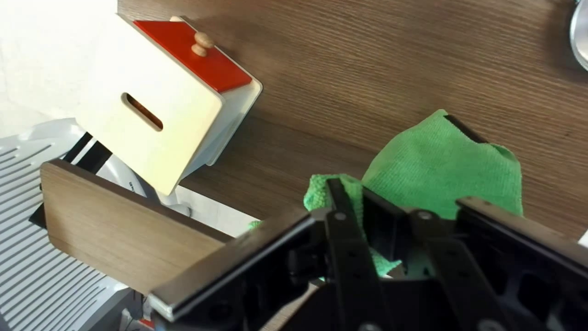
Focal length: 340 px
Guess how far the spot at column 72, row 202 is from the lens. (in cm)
45.6 cm

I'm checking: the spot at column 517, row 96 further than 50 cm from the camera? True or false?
false

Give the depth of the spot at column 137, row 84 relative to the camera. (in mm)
369 mm

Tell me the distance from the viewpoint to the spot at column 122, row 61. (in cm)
36.6 cm

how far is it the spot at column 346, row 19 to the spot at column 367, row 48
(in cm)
4.1 cm

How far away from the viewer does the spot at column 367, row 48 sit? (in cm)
38.8 cm

